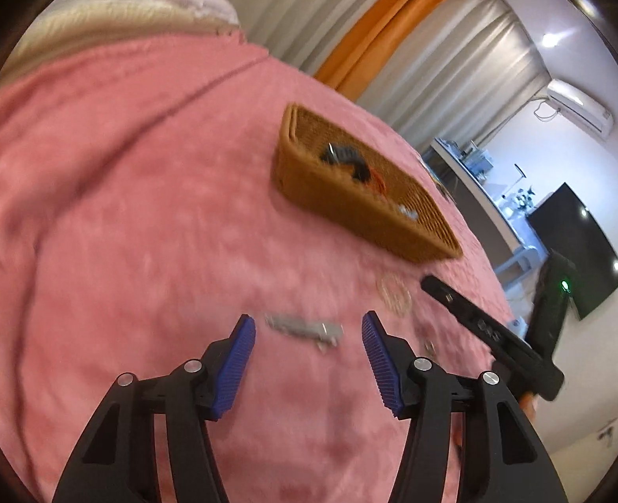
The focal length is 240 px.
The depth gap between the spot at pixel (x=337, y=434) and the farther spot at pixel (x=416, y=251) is sixteen centimetres.
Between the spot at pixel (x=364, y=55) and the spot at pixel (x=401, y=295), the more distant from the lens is the spot at pixel (x=364, y=55).
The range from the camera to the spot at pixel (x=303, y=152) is nineteen centimetres.
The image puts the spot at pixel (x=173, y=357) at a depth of ten centimetres.
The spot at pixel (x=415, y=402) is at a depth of six centimetres.
